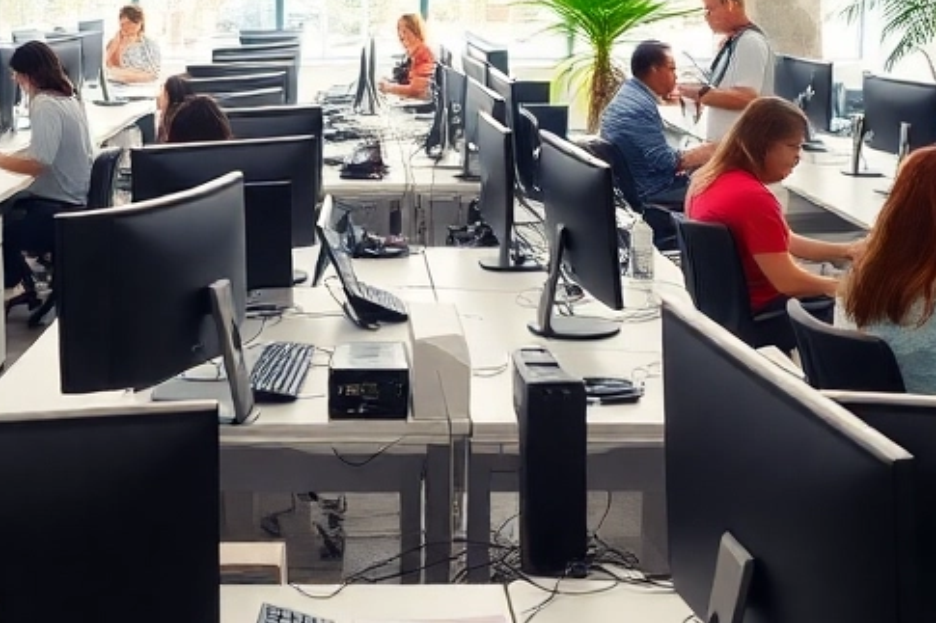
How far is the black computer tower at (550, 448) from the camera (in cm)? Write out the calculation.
Edges: (546, 349), (546, 577)
Actual size ≈ 36.0 cm
Size in pixels = 577 − 349 = 228 px
Focal length ≈ 1820 px
Distance from the camera = focal length × actual size ÷ size in pixels = 1820 × 36.0 ÷ 228 = 287.4 cm
